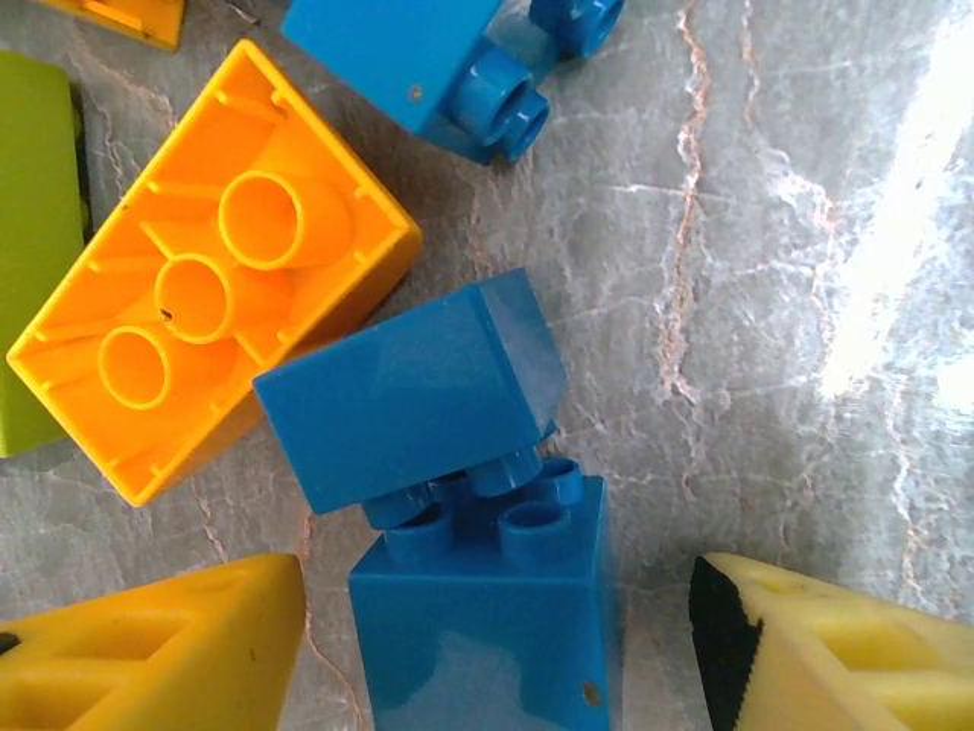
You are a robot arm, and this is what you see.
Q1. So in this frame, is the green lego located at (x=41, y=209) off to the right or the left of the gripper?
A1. left

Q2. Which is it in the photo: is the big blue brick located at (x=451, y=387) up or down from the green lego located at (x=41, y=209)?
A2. down

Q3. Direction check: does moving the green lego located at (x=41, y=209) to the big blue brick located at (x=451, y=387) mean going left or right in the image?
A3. right

